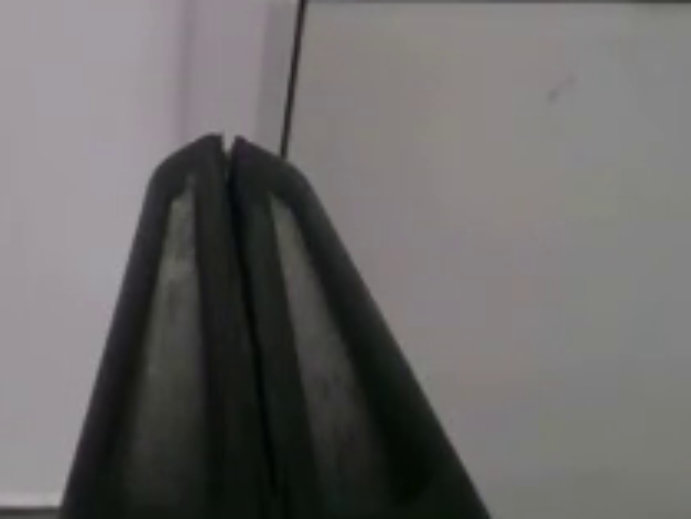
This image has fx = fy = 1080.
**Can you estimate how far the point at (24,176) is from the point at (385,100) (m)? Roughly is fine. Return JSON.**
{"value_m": 0.33}

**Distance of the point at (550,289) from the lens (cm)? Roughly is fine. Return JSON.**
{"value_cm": 34}

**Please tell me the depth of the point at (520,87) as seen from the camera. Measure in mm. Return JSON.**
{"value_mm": 281}

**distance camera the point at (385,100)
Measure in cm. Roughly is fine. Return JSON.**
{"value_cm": 27}

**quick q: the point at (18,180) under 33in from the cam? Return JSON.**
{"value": true}

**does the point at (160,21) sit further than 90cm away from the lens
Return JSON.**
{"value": false}

